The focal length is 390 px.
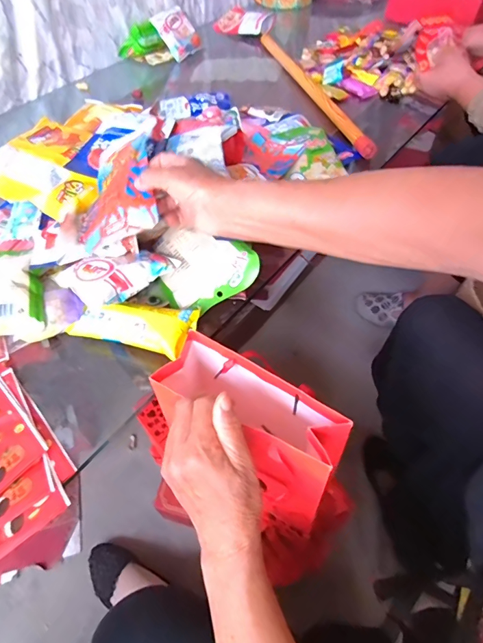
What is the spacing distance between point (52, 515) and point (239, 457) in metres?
0.192

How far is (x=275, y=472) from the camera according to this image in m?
0.393

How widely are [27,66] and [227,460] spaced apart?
3.293ft

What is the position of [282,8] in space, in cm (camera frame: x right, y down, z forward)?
(13.2, -101.3, 122.3)

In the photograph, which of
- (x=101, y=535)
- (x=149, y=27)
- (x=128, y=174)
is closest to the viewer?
(x=128, y=174)

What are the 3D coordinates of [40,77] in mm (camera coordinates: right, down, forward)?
(-475, -578, 876)

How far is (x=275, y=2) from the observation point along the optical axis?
1.225 meters

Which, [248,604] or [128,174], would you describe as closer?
[248,604]

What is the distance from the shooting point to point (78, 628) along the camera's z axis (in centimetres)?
69.5

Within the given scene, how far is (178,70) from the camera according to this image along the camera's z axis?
104.0cm

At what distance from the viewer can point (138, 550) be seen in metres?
0.754

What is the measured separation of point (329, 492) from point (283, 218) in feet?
1.450

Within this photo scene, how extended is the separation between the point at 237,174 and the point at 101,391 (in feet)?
1.908

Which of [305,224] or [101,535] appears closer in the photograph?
[305,224]

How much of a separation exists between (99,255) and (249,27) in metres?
0.997

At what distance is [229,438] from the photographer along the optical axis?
0.311 metres

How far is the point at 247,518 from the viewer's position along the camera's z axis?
309 millimetres

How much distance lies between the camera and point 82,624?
698 millimetres

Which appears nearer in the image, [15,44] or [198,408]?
[198,408]

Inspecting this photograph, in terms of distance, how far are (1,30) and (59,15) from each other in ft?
0.476

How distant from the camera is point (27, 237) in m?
0.537

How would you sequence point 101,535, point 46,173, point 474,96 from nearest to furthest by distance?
point 46,173 → point 474,96 → point 101,535

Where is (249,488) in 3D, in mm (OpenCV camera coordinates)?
(6, 132, 313)
